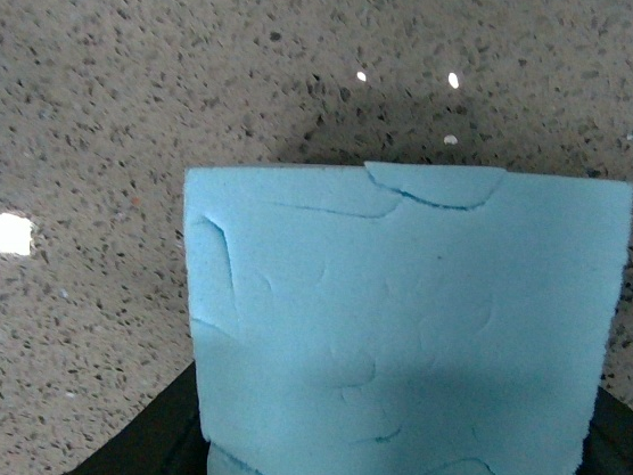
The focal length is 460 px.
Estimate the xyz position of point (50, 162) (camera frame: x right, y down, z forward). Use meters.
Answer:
(-0.075, -0.021, 0.128)

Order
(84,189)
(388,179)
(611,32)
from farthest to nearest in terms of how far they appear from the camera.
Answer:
1. (84,189)
2. (611,32)
3. (388,179)

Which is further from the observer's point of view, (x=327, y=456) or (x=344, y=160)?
(x=344, y=160)

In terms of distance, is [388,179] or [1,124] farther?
[1,124]

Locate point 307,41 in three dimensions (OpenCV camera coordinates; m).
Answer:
(-0.002, -0.050, 0.114)

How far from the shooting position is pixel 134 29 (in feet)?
0.391

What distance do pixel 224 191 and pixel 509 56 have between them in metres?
0.085

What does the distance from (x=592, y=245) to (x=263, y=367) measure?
0.047 meters

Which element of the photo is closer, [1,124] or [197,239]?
[197,239]

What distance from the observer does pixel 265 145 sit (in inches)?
4.70

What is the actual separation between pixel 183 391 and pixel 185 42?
0.291 ft

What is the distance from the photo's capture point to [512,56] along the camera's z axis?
0.356 ft

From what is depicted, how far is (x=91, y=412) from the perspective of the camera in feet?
0.459

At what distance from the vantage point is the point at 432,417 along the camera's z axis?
0.063m

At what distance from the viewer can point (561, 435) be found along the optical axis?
0.206ft

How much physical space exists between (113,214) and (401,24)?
0.093 m

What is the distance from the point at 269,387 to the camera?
6.4 centimetres

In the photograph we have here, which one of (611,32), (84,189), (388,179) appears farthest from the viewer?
(84,189)

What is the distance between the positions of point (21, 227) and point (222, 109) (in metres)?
0.069

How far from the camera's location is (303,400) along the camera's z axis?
64mm

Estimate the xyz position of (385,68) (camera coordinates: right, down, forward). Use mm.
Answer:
(17, -42, 112)

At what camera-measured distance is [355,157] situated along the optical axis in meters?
0.116
